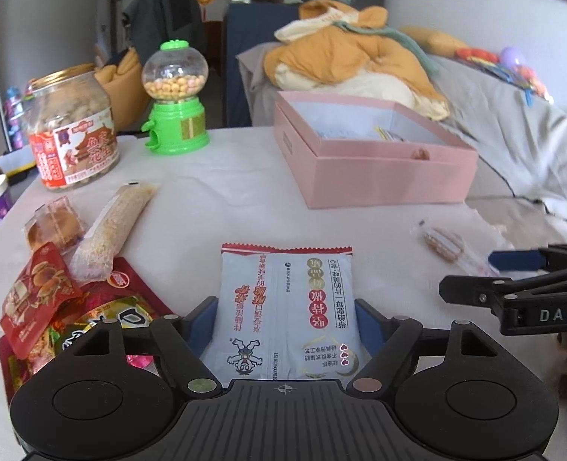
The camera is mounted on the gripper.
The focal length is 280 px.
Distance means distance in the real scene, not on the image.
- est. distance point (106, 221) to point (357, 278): 0.19 m.
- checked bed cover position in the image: Not in this picture.
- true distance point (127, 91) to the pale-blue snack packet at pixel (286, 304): 1.46 m.
